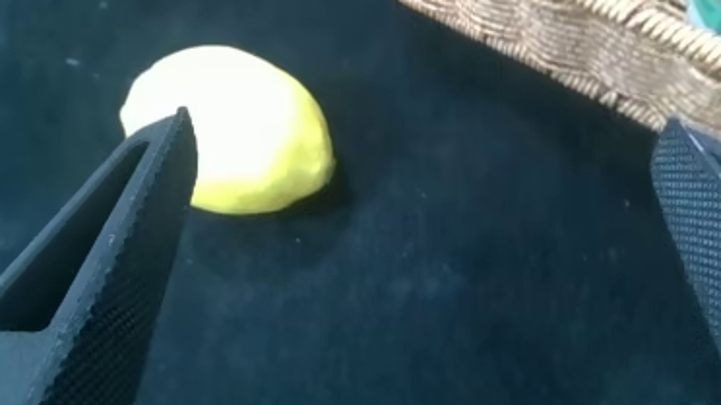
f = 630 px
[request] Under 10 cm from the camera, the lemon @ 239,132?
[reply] no
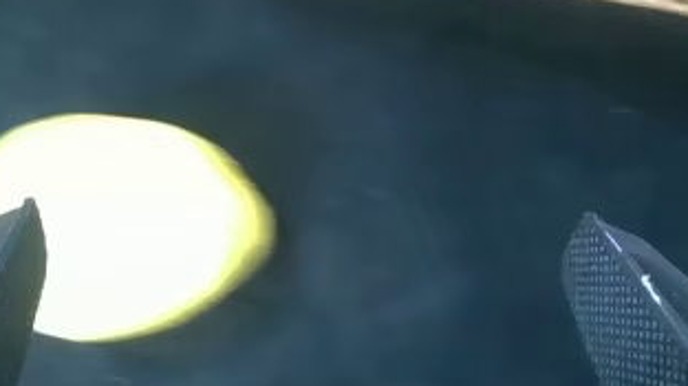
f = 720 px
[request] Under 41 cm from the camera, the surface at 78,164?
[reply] yes
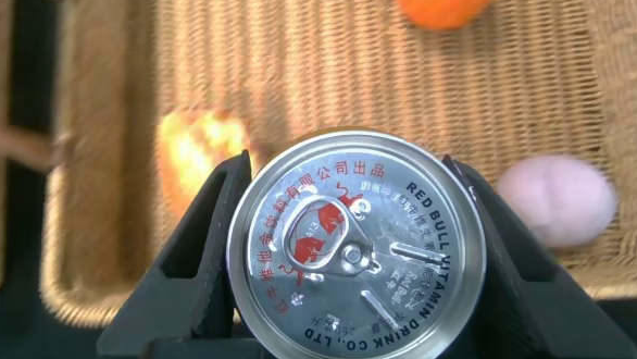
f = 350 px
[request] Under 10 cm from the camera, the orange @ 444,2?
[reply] no
